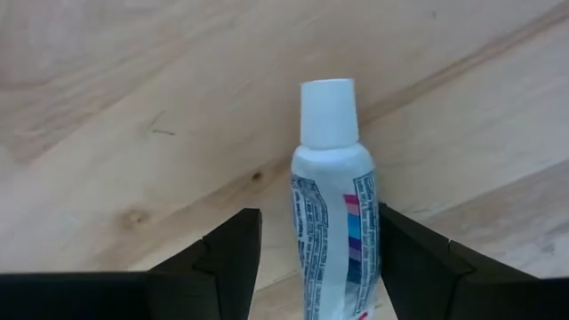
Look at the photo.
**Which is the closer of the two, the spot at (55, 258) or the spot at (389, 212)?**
the spot at (389, 212)

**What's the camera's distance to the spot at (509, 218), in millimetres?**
94 millimetres

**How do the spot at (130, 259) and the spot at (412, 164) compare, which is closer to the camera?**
the spot at (412, 164)

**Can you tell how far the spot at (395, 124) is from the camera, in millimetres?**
92 millimetres

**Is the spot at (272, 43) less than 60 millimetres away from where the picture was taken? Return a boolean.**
false

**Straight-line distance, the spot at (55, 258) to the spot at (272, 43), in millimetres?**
158 millimetres

